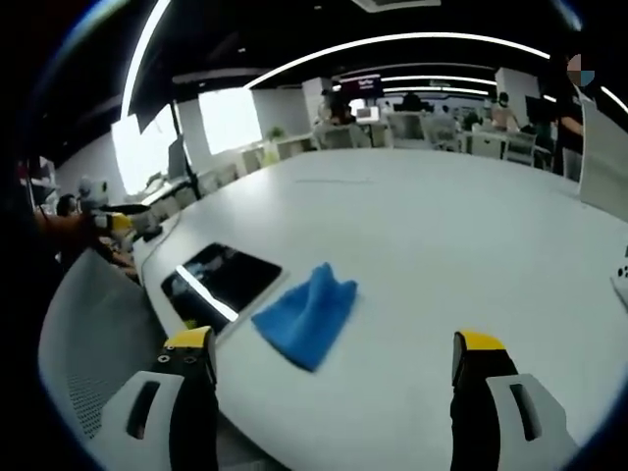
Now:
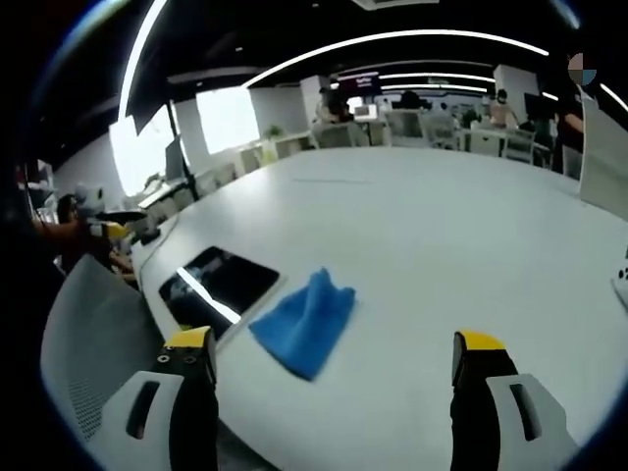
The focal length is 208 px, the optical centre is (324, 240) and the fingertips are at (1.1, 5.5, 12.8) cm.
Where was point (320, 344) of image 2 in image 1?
[322, 336]
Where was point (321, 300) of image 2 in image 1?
[323, 294]
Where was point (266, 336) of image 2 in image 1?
[268, 327]
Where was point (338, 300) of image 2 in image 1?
[340, 293]
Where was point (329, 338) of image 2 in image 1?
[331, 329]
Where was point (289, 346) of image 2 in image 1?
[291, 338]
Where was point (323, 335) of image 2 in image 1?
[325, 326]
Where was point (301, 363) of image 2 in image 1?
[303, 354]
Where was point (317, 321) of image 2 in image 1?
[319, 313]
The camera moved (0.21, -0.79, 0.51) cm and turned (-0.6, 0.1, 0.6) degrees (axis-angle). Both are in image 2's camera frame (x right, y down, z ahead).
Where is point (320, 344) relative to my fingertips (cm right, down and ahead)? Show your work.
Match in image 1: (322, 336)
Lens distortion: too large to triangulate
Estimated depth: about 18.0 cm
Right of the camera: about -0.4 cm
Down from the camera: about 10.0 cm
From the fingertips = (right, down, depth) - fingertips = (-0.4, 10.0, 18.0) - (1.1, 5.5, 12.8) = (-1.5, 4.5, 5.2) cm
Between the fingers? no
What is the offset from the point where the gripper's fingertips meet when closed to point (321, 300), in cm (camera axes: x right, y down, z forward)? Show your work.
Match in image 1: (323, 294)
Lens distortion: small
With the camera's turn undone = (323, 294) rotated by (0.6, -0.1, -0.6) degrees = (323, 292)
Disparity in y = 292 - 300 = -8 px, too small to triangulate
Estimated depth: about 21.1 cm
Right of the camera: about -0.3 cm
Down from the camera: about 6.3 cm
From the fingertips = (right, down, depth) - fingertips = (-0.3, 6.3, 21.1) - (1.1, 5.5, 12.8) = (-1.4, 0.8, 8.3) cm
Between the fingers? no
